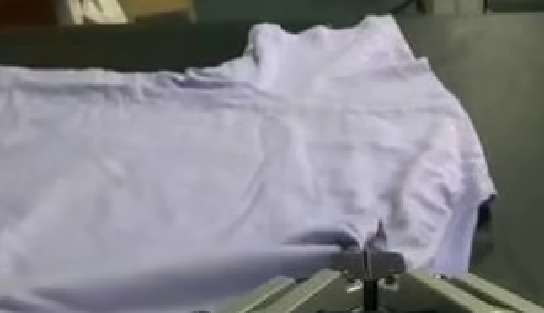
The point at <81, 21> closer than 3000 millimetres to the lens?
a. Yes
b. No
a.
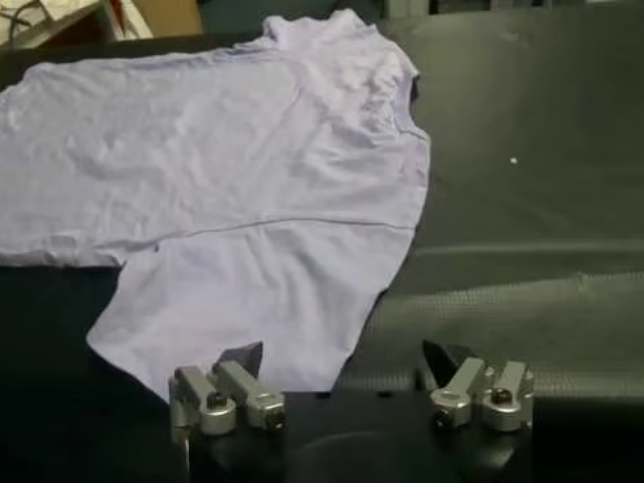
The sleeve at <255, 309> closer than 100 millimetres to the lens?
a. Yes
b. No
b.
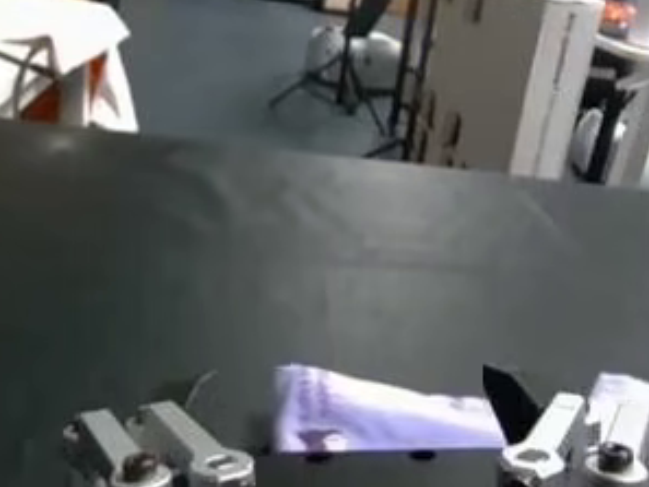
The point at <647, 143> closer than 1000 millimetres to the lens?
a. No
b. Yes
a.
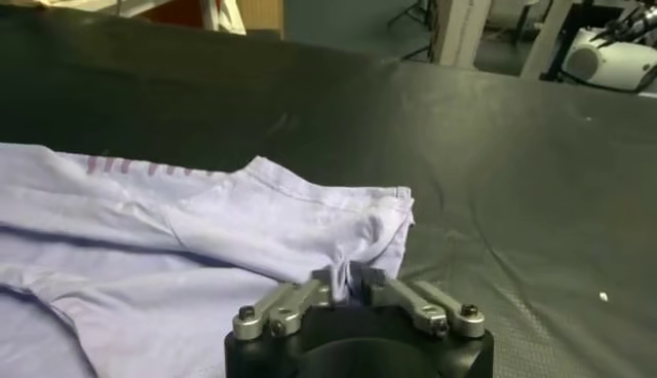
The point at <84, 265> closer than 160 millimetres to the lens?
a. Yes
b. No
b.
